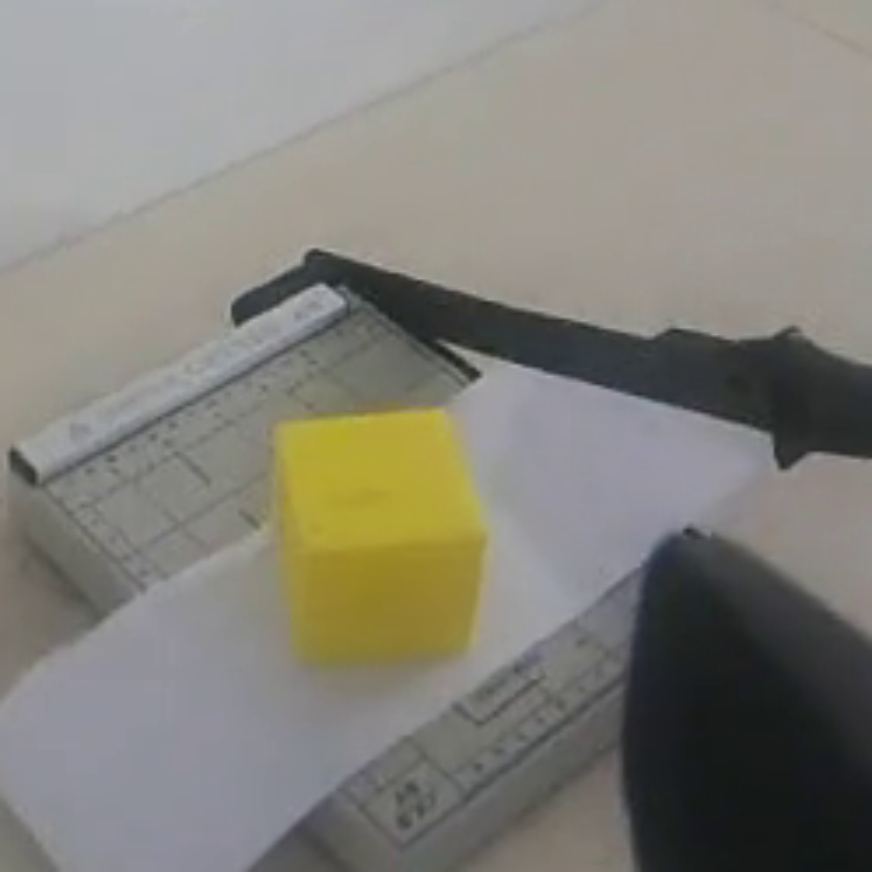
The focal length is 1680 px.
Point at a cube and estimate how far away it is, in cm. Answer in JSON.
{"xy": [379, 509], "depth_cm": 56.2}
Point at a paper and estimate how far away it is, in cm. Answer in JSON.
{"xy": [159, 747], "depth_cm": 56.7}
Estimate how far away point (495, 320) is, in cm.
68.3
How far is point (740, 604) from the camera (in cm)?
10.8
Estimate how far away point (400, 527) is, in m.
0.56
